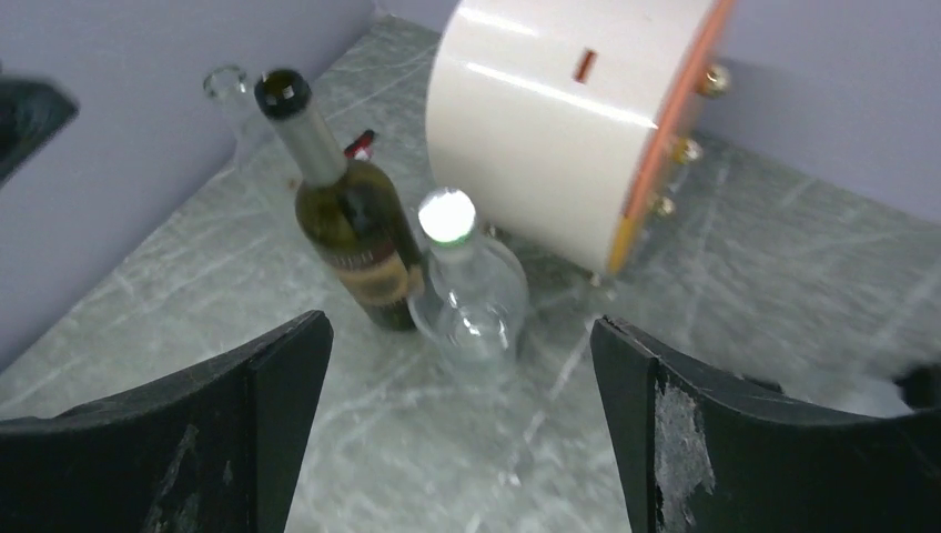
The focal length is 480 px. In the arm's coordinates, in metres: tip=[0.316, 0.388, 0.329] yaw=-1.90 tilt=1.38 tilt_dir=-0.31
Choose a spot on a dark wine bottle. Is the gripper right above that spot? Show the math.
Dark wine bottle: at (347, 205)
Spot straight below the gripper: (507, 460)
Error right in the picture: about -0.093 m
Error up in the picture: about 0.132 m
Picture right, in the arm's axes = (cos(yaw), sin(yaw)) = (cos(-1.90), sin(-1.90)) = (-0.323, -0.946)
Picture up, in the arm's axes = (-sin(yaw), cos(yaw)) = (0.946, -0.323)
Move = error right * picture right + error up * picture up = -0.093 * (-0.323, -0.946) + 0.132 * (0.946, -0.323) = (0.155, 0.045) m
New position = tip + move = (0.316, 0.388) + (0.155, 0.045) = (0.471, 0.433) m
Length of the move = sqrt(0.155^2 + 0.045^2) = 0.161 m
Lined up (within 0.02 m)? 0.161 >= 0.02, so no
